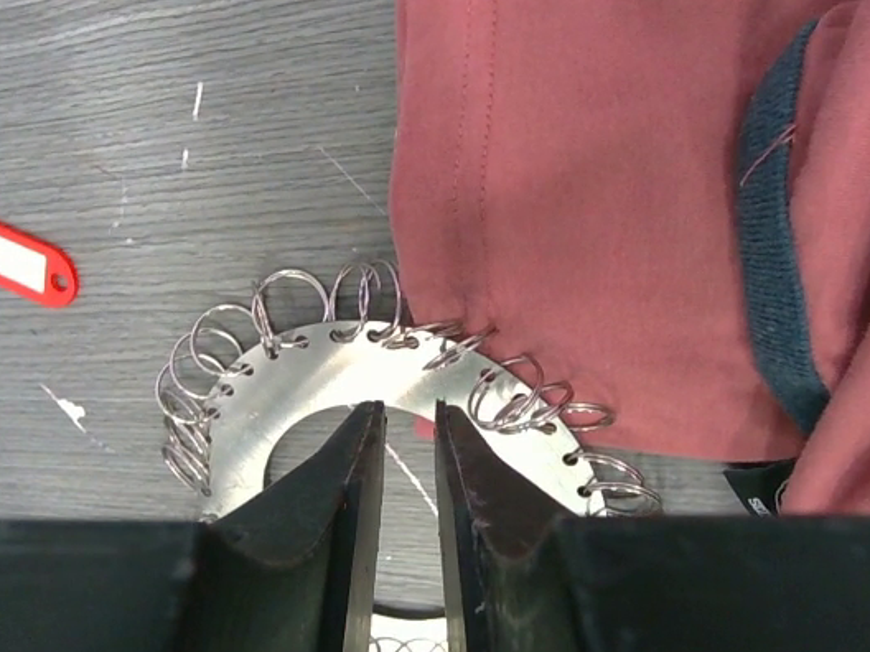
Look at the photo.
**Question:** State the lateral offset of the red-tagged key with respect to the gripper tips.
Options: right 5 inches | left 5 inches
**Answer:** left 5 inches

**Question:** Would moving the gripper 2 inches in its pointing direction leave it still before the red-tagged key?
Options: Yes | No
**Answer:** Yes

